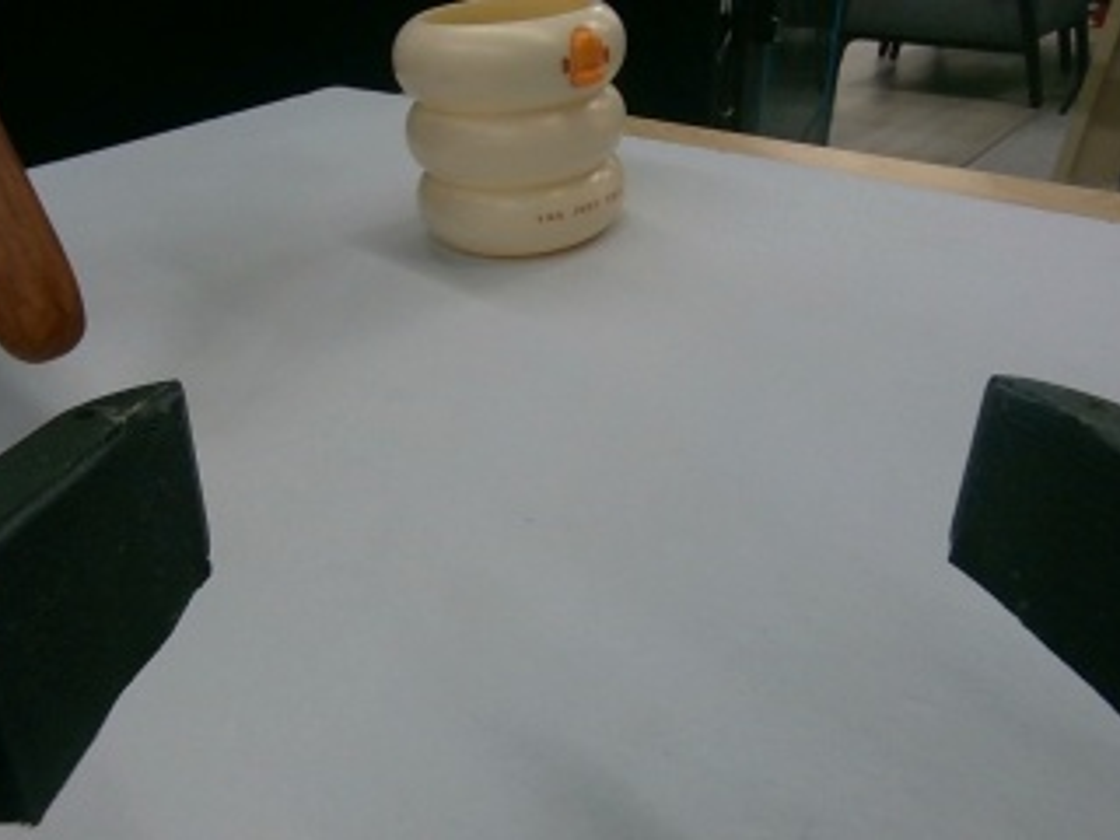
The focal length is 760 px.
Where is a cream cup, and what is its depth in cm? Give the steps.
Pixel: (491, 57)
Edges: (393, 57), (621, 57)
Apparent size = 621 - 393 = 228 px
Actual size: about 9.7 cm
Distance from the camera = focal length * actual size / apparent size = 760 * 9.7 / 228 = 32.3 cm
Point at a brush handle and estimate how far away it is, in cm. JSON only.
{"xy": [22, 278], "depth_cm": 22.4}
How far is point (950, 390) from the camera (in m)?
0.25
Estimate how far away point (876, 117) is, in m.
2.83
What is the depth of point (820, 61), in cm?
186.9
